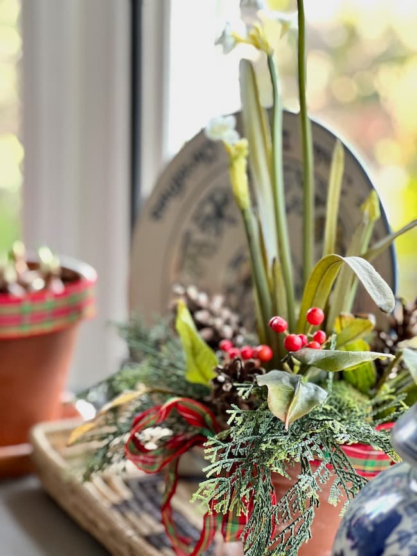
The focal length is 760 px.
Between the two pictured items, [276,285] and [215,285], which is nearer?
[276,285]

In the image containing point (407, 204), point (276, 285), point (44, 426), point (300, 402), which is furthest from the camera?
point (407, 204)

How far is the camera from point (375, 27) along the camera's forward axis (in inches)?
35.8

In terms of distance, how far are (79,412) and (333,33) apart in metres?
0.56

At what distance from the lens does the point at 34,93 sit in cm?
114

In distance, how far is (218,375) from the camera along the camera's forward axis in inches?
20.4

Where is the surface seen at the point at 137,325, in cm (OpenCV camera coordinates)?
(-7, 4, 70)

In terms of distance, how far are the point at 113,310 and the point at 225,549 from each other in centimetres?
67

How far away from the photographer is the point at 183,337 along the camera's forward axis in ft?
1.86

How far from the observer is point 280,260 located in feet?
1.83

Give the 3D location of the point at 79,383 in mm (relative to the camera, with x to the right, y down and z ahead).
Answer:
(-209, 171, 1224)

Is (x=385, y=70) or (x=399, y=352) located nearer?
(x=399, y=352)

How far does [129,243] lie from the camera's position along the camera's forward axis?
1.15 meters

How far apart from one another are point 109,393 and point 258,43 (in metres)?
0.36

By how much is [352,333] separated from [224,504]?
0.15 meters

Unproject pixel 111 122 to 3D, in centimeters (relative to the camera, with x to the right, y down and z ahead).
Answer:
(-14, -23, 111)

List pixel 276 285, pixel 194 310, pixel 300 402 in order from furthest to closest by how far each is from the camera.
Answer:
pixel 194 310 → pixel 276 285 → pixel 300 402

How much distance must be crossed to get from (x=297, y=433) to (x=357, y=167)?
0.84 feet

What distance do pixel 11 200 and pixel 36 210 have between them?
0.11 metres

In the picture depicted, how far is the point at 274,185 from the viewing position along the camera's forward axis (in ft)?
1.81

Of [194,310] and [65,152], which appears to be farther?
[65,152]

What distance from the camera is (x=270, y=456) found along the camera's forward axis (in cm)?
44

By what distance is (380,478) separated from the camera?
363 mm
